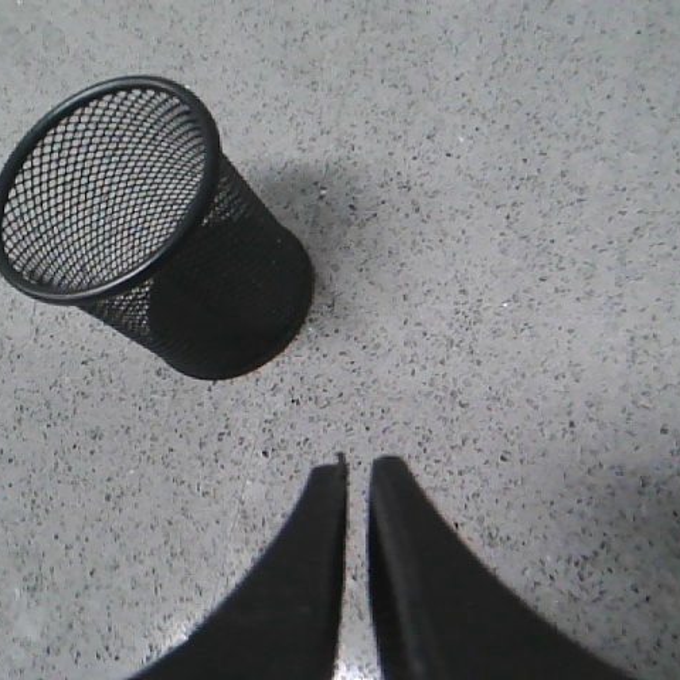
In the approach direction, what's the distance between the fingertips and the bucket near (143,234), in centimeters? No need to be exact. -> Approximately 21 cm.
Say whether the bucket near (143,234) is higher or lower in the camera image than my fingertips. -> Higher.
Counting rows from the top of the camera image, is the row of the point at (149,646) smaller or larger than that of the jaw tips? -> Larger.
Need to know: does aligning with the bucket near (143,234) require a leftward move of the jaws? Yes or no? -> Yes.
